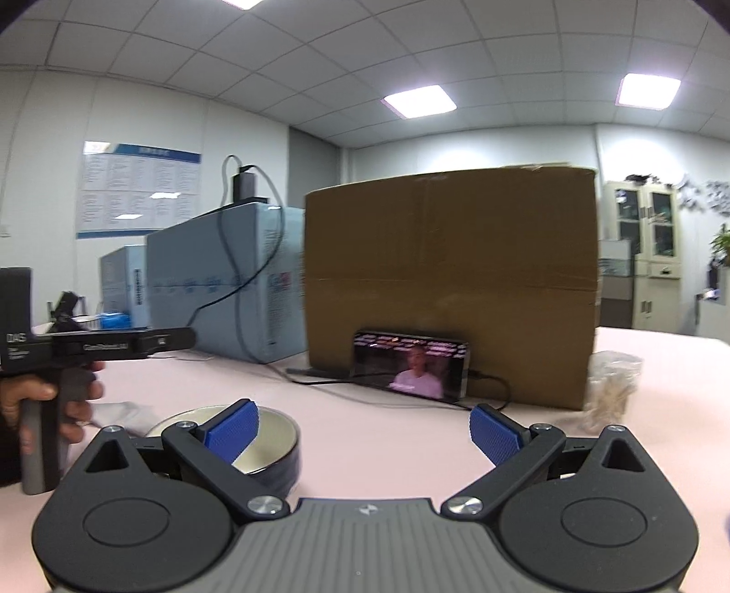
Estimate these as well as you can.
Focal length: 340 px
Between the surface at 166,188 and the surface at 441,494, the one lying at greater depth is the surface at 166,188.
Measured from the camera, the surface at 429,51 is 6.7 feet away.
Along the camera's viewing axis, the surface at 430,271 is 1.4 feet out.
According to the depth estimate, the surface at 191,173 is 8.4 feet from the camera.
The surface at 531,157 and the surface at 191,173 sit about 12.0 feet from each other.
